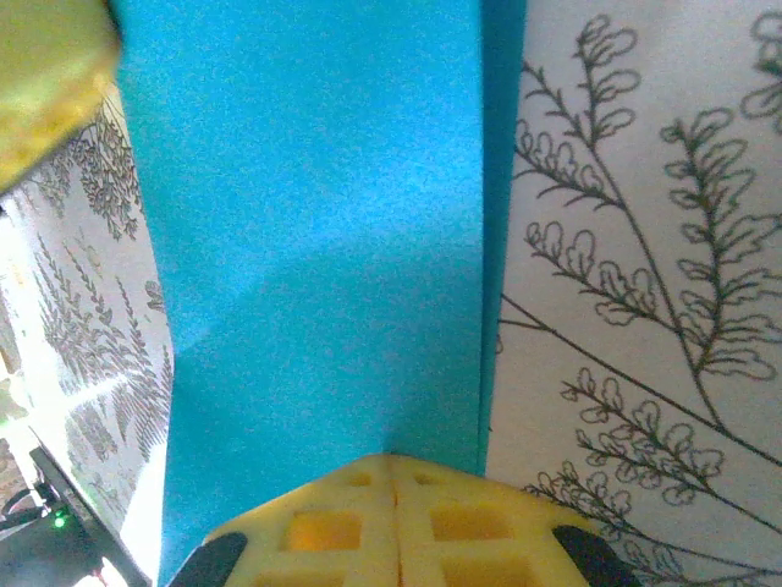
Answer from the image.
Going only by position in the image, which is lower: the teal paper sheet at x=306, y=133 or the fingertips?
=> the fingertips
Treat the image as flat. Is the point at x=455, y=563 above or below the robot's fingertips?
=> below
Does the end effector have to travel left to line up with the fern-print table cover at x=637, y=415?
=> nope
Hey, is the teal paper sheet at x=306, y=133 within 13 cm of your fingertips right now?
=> yep
